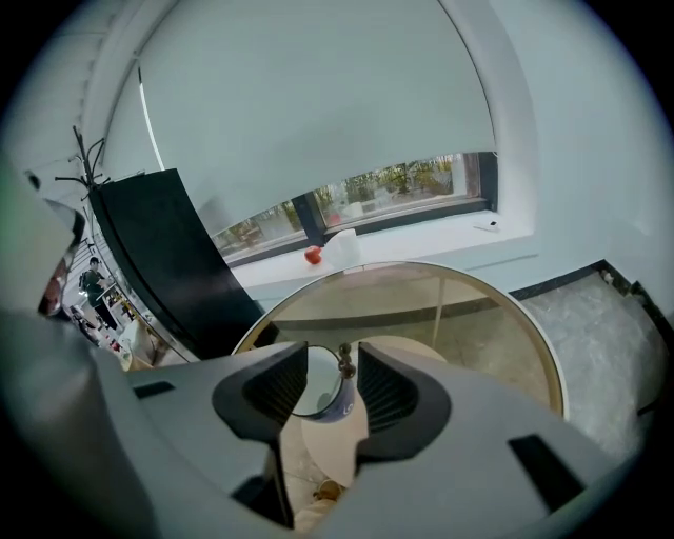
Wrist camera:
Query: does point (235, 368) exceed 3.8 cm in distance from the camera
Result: yes
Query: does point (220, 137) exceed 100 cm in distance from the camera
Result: no
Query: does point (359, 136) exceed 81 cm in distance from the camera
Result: no
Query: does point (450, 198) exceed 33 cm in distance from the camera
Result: yes
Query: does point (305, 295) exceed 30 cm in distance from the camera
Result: yes
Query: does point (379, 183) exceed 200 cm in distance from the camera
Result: no
